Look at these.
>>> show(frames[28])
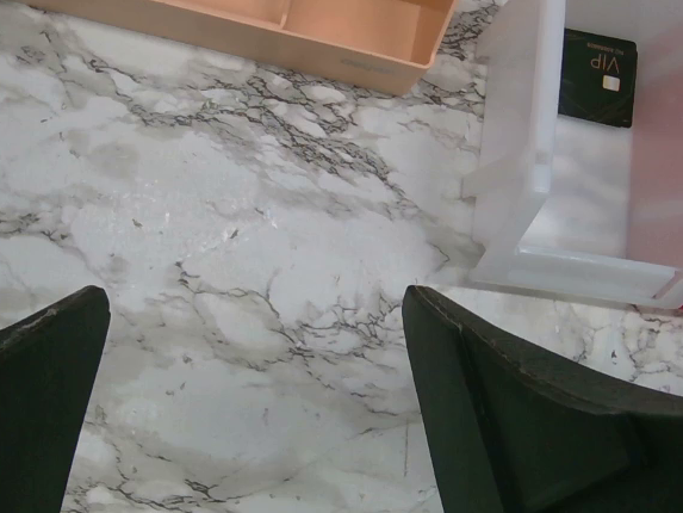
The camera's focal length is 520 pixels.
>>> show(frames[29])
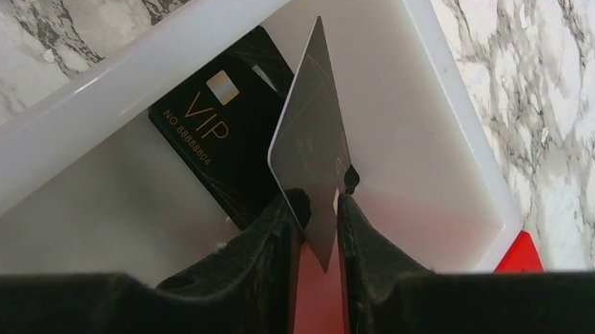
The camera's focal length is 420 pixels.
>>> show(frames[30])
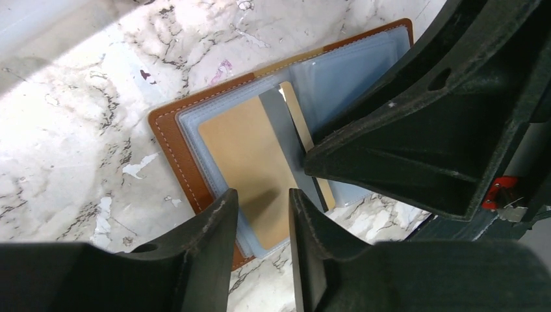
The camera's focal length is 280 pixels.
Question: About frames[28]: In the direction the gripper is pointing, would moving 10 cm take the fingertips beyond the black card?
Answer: no

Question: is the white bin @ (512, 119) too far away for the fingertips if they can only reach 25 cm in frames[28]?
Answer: no

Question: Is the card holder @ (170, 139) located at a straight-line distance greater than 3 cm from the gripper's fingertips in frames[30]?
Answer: yes

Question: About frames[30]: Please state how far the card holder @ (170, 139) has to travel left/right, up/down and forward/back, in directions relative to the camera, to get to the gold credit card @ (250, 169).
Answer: right 3.7 cm, then down 1.5 cm, then forward 1.6 cm

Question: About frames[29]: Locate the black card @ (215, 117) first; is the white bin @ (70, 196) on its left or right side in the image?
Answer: left

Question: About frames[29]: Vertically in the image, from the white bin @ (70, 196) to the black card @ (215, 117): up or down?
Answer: up

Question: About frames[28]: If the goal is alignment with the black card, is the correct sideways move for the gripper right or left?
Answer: right

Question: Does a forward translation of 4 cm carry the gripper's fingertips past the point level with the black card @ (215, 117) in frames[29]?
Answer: yes

